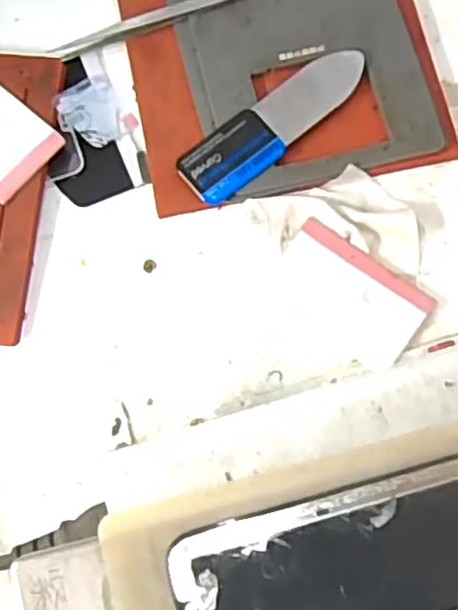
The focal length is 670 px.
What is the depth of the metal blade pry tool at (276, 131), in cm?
37.1
